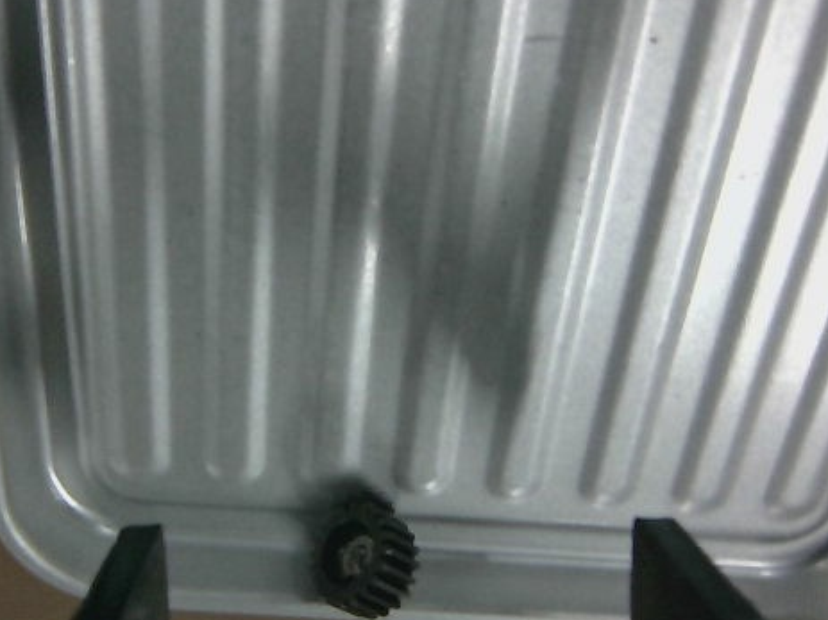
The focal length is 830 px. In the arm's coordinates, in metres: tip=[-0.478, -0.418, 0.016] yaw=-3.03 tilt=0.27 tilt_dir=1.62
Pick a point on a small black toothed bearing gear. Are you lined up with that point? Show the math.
Small black toothed bearing gear: at (367, 551)
Where the gripper would land: (388, 473)
Offset right in the picture: about -0.005 m
Offset up in the picture: about -0.011 m
Picture right, in the arm's axes = (cos(yaw), sin(yaw)) = (cos(-3.03), sin(-3.03)) = (-0.994, -0.111)
Picture up, in the arm's axes = (-sin(yaw), cos(yaw)) = (0.111, -0.994)
Move = offset right * picture right + offset up * picture up = -0.005 * (-0.994, -0.111) + (-0.011) * (0.111, -0.994) = (0.004, 0.011) m
New position = tip + move = (-0.478, -0.418) + (0.004, 0.011) = (-0.474, -0.407) m
Length of the move = sqrt(0.004^2 + 0.011^2) = 0.012 m
Lined up (within 0.02 m)? 0.012 < 0.02, so yes
